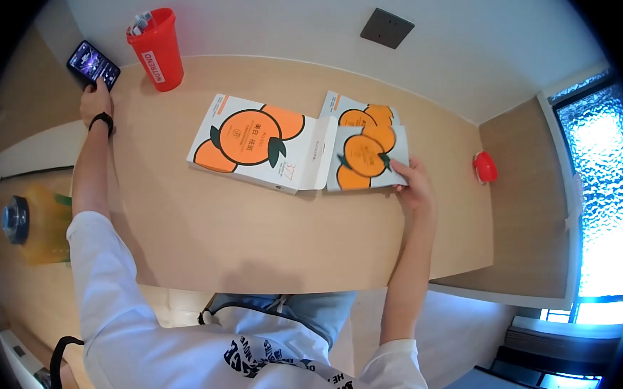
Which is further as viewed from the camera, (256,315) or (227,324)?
(256,315)

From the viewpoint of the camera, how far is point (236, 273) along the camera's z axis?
330 mm

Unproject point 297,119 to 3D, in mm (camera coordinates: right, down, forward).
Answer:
(-25, -135, 380)

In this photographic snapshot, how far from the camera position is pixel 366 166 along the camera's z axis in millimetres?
392

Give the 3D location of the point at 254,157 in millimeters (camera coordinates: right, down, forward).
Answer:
(-92, -61, 346)

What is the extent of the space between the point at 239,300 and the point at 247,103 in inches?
18.07

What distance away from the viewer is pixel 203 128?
1.090 feet

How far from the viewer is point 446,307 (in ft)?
4.764

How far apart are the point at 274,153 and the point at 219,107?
13.5 centimetres

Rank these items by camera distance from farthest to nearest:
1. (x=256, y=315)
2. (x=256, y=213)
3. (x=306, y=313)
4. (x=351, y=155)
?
(x=306, y=313)
(x=256, y=315)
(x=351, y=155)
(x=256, y=213)

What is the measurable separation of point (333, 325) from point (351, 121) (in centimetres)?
52.3

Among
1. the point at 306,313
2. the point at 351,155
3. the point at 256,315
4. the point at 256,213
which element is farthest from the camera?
the point at 306,313

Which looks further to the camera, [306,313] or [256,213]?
[306,313]

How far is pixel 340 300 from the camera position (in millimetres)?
562

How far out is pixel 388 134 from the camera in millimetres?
442

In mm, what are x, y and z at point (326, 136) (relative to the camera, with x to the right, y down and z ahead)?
(25, -97, 357)

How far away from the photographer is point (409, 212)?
42.0cm

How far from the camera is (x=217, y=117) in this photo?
342mm

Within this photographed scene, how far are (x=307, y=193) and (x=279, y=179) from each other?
0.206 ft

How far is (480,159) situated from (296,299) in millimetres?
720

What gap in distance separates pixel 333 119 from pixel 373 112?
152mm

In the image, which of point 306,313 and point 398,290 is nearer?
point 398,290

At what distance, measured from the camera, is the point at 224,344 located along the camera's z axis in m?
0.238
